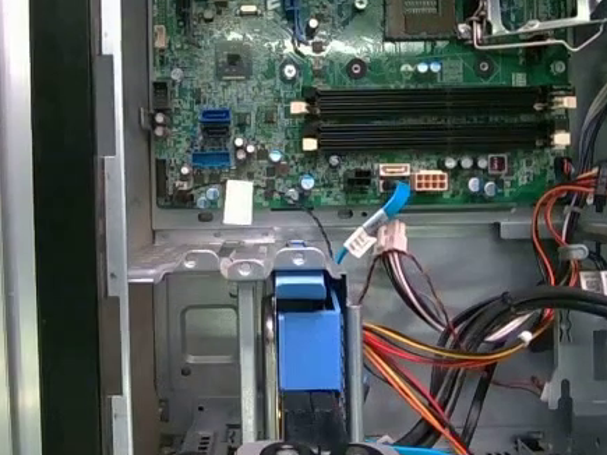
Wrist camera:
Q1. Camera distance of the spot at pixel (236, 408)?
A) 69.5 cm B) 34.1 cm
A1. B) 34.1 cm

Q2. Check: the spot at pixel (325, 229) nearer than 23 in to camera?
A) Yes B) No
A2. A) Yes

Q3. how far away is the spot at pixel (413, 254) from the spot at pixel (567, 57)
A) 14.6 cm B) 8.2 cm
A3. A) 14.6 cm

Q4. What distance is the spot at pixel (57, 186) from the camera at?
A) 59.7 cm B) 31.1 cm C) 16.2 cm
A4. C) 16.2 cm

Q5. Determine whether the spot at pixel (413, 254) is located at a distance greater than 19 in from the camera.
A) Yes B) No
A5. B) No

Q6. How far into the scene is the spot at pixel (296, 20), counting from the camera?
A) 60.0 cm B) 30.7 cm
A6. B) 30.7 cm

